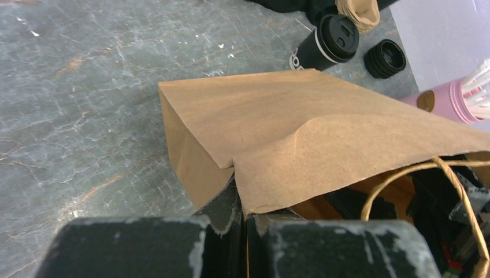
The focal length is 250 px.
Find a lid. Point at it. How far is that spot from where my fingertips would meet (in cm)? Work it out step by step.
Where the fingertips would meet: at (245, 171), depth ≈ 14.9 cm
Lid: at (339, 30), depth ≈ 42.6 cm
Ahead = object depth − fingertip depth = 42.6 − 14.9 = 27.7 cm
Right of the fingertips ≈ 15.7 cm
Down from the fingertips ≈ -20.6 cm
Straight-line distance = √(ahead² + right² + down²) = √(27.7² + 15.7² + (-20.6)²) = 37.9 cm
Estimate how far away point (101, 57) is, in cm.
36.1
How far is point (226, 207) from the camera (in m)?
0.086
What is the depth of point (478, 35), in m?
0.634
